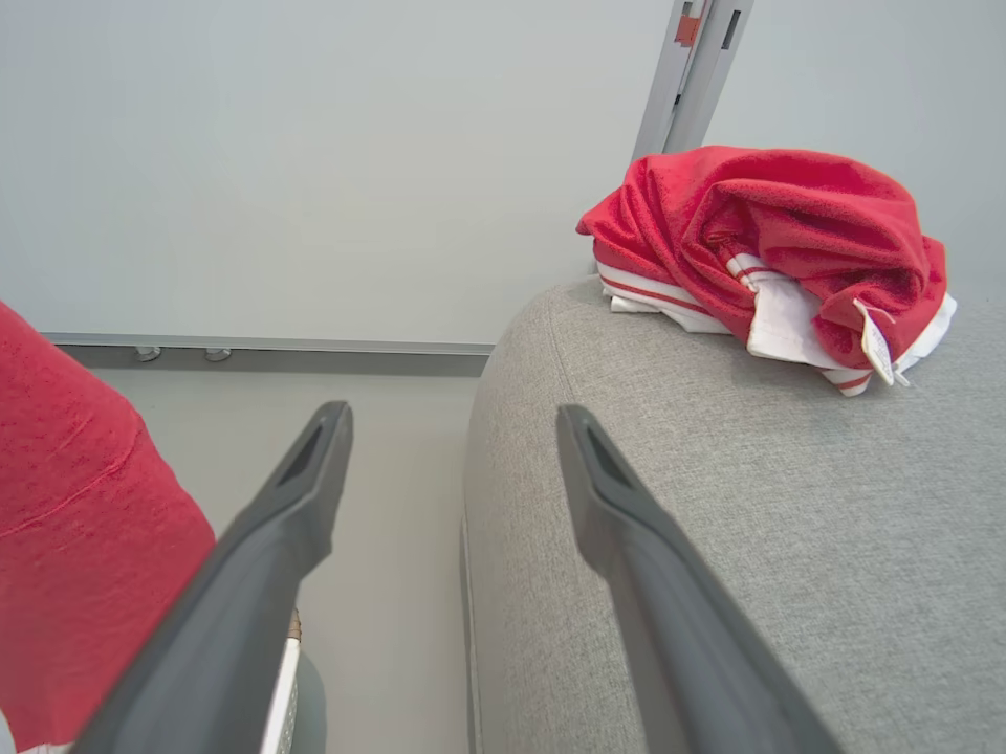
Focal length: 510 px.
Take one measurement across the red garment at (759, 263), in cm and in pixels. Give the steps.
Actual size ≈ 10.2 cm
Opposite edges: (742, 341), (786, 150)
Apparent size = √((786 − 742)² + (341 − 150)²) = 196 px
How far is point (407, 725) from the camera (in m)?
0.451
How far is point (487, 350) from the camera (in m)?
0.777
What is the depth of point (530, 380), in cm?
34.5
